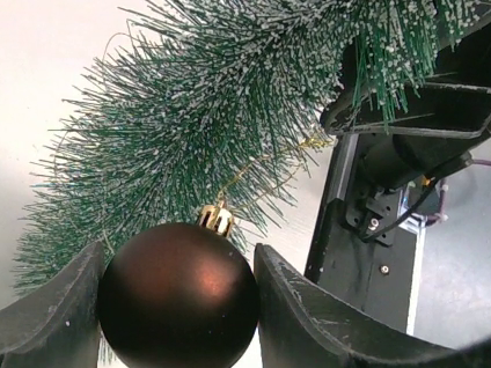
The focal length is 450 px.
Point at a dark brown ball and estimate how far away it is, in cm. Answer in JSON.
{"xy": [178, 300], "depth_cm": 12.0}
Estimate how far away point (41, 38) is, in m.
0.505
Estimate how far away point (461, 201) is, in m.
0.616
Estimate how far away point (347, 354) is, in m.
0.061
